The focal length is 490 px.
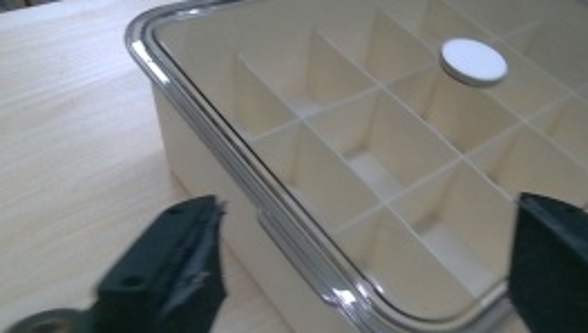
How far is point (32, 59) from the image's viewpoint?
1.072 ft

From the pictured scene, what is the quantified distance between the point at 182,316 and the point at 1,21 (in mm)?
351

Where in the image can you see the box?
[383, 184]

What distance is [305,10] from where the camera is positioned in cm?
29.6

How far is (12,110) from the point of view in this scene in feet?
0.970

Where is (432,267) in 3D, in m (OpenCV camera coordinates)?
(0.060, 0.044, 0.206)

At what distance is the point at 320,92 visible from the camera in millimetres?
318

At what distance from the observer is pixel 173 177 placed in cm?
27.7

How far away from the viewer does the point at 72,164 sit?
0.901 feet

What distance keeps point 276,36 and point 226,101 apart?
0.048 meters

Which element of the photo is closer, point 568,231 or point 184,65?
point 568,231

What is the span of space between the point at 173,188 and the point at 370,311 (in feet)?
0.520

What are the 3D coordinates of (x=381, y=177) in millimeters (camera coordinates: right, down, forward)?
(53, 7, 294)

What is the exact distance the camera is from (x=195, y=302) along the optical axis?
3.16 inches

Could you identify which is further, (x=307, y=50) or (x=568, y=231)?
(x=307, y=50)

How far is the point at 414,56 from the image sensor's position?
0.322 metres

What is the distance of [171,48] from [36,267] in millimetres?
124

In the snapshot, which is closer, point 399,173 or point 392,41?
point 399,173
